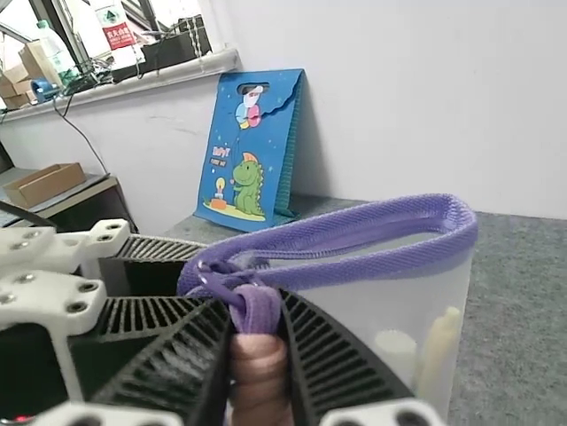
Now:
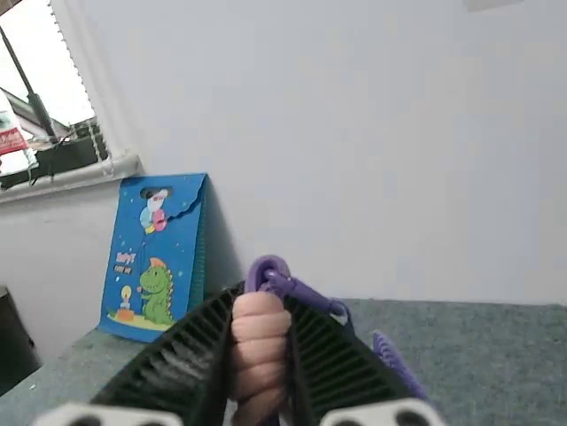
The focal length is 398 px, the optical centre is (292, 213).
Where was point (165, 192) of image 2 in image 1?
[260, 88]
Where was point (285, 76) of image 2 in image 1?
out of view
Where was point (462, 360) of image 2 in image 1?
[551, 272]
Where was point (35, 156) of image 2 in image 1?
[142, 51]
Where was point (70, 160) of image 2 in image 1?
[174, 54]
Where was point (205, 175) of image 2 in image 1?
[302, 70]
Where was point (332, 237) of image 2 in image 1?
[426, 142]
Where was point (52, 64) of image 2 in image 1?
out of view
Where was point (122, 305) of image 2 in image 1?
[216, 195]
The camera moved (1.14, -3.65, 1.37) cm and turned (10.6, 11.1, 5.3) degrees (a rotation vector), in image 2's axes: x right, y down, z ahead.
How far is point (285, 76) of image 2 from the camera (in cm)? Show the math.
Match in image 1: out of view, so can't triangulate
Depth ~ 49.4 cm
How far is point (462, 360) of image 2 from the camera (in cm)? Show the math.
Match in image 1: (551, 272)
Lens distortion: small
Without the rotation = (551, 272) rotated by (-10.6, -11.1, -5.3) degrees = (467, 321)
Disparity in y = 321 - 360 = -39 px
Pixels from centre = 321 - 213 = 108 px
Depth = (focal length * move down - pixels from centre * move ahead) / disparity = (398 * (-3.65) - 108 * 1.37) / (-39) = (-1452.7 - 147.96) / (-39) = -1600.66 / (-39) = 41.0 cm
